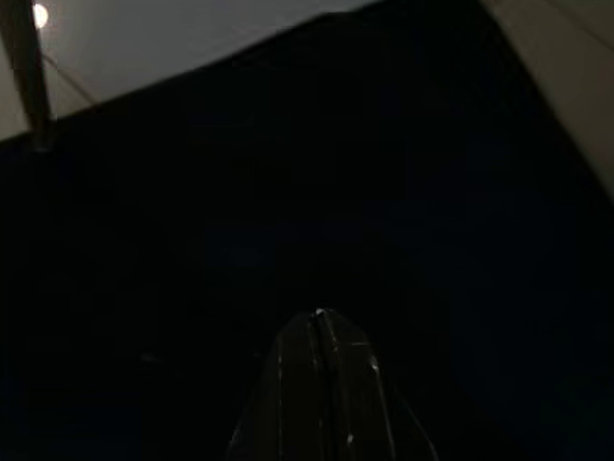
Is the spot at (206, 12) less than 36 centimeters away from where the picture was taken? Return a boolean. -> false
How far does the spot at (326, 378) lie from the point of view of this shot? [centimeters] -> 8.2 centimeters
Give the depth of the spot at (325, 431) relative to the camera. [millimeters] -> 74 millimeters
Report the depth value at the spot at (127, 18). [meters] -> 0.857 meters
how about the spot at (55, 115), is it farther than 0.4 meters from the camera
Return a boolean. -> true
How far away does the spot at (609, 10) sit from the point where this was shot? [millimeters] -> 913 millimeters
